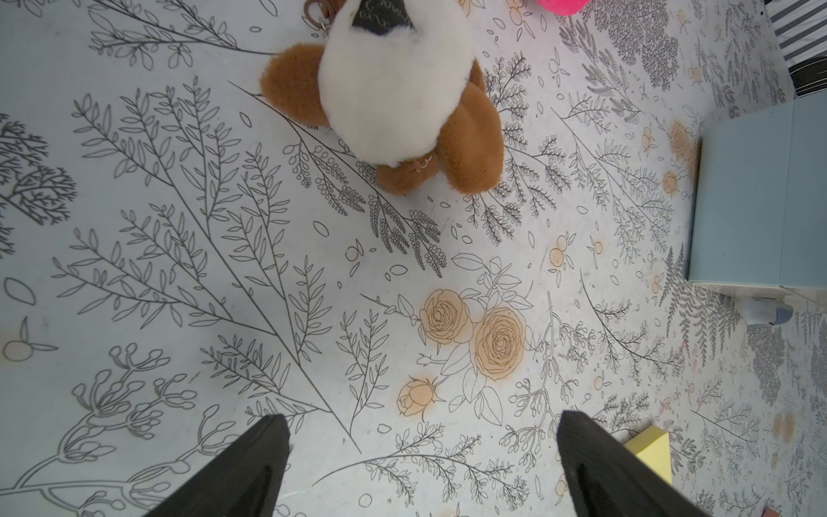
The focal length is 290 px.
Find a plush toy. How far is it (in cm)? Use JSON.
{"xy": [392, 83], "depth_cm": 10.3}
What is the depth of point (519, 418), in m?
0.17
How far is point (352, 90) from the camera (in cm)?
10.2
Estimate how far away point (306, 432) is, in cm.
12.3
